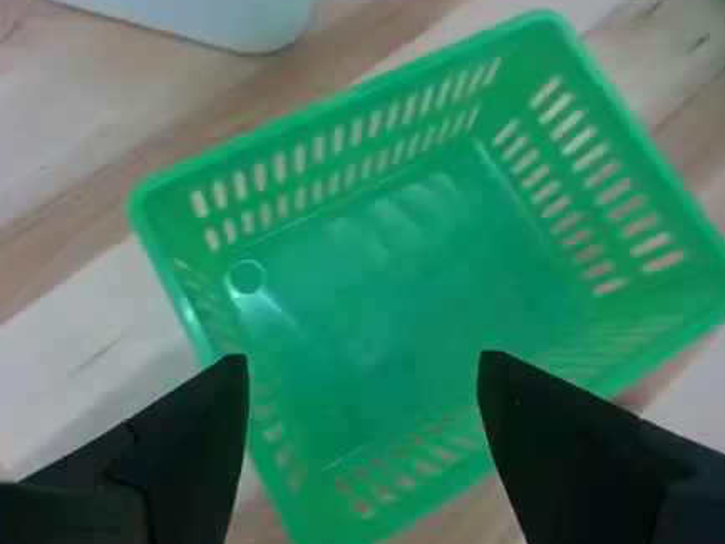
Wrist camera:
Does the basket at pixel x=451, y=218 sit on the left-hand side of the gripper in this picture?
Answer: nope
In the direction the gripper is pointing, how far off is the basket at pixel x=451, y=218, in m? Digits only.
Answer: 0.115
